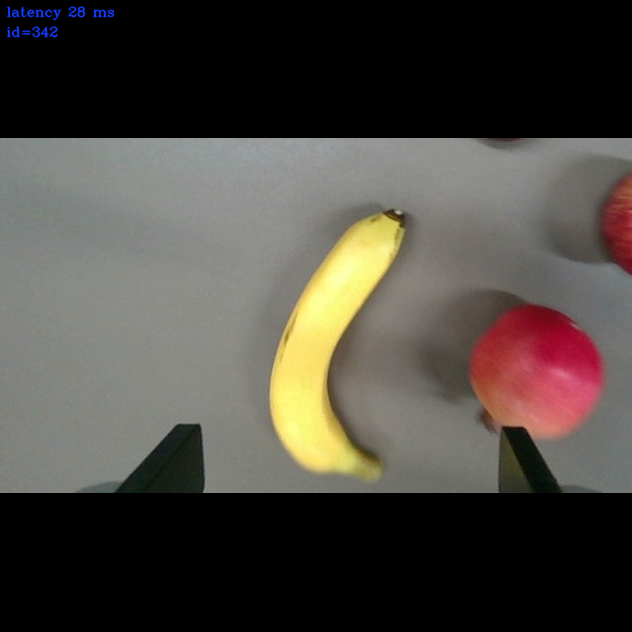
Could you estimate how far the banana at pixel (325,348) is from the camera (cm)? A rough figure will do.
32 centimetres.
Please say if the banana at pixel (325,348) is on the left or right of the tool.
Left.
